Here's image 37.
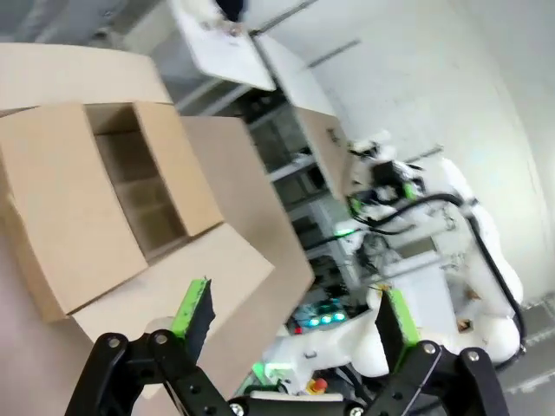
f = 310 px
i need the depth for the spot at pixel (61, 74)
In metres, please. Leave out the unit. 0.35
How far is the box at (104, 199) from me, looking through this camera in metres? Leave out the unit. 0.37
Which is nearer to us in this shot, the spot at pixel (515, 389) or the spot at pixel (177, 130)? spot at pixel (177, 130)
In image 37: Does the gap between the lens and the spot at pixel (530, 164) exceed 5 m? no
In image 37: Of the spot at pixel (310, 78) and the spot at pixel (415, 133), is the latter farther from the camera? yes
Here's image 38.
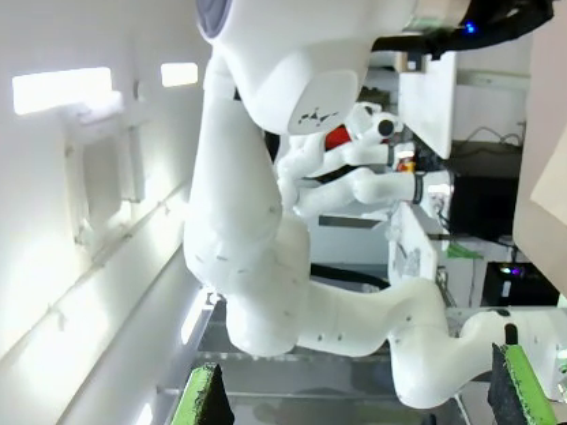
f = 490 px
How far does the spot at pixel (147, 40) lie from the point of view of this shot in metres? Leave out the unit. 3.34
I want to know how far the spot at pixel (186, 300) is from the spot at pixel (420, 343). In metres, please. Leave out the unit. 3.45
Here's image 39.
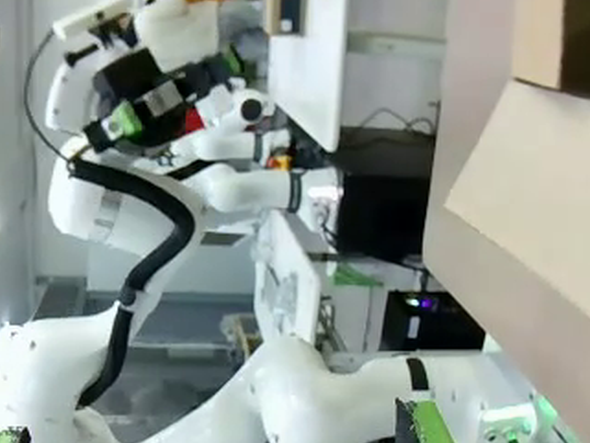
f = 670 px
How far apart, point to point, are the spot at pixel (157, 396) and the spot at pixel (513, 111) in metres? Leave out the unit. 4.30
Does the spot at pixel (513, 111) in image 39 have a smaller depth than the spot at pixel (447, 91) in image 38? yes
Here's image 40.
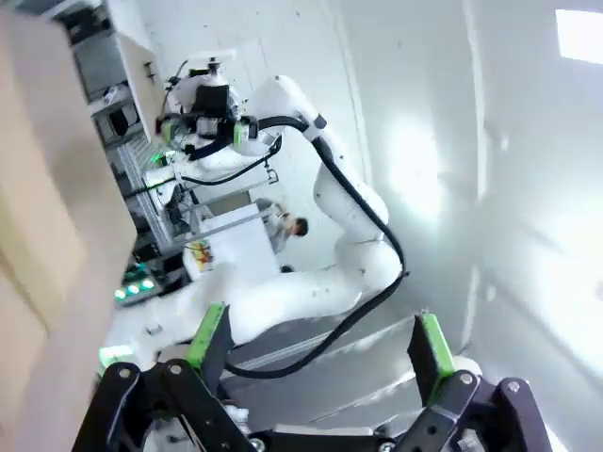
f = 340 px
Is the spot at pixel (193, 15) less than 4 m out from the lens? yes
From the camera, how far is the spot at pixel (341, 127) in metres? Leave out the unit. 3.07
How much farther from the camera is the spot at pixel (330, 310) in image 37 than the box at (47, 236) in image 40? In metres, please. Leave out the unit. 1.88
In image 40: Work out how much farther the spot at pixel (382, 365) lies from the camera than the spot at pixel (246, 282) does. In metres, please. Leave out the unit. 2.36
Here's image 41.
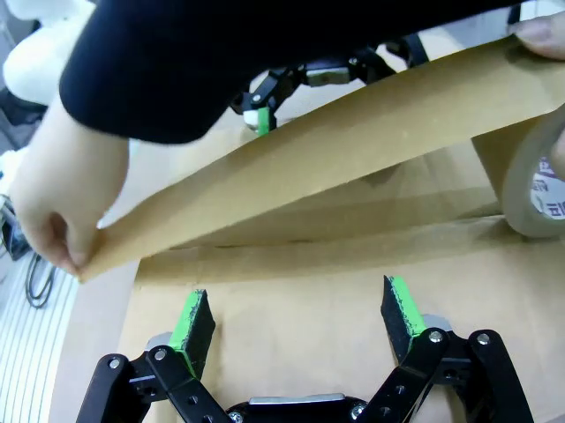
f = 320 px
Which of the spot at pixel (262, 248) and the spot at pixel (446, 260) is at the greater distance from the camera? spot at pixel (262, 248)
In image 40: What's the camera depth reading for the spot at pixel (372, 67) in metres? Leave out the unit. 2.60
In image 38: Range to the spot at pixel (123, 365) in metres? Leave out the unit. 2.99
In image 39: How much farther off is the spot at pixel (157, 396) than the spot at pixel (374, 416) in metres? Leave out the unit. 3.66
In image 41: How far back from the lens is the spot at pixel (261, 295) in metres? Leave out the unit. 0.16
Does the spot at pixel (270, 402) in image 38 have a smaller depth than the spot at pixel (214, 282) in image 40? no
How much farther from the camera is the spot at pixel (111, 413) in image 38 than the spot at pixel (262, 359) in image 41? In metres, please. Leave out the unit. 2.64
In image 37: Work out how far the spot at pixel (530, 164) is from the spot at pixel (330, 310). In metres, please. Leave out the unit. 2.32
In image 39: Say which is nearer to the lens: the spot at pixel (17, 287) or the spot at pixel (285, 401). spot at pixel (285, 401)
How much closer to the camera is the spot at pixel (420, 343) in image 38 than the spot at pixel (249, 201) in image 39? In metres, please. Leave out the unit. 1.14
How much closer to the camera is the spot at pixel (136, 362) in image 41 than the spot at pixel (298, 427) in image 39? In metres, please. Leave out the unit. 0.68
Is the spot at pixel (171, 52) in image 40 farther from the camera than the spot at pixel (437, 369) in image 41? yes
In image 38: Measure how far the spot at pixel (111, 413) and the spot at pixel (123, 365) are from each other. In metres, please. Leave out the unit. 0.33
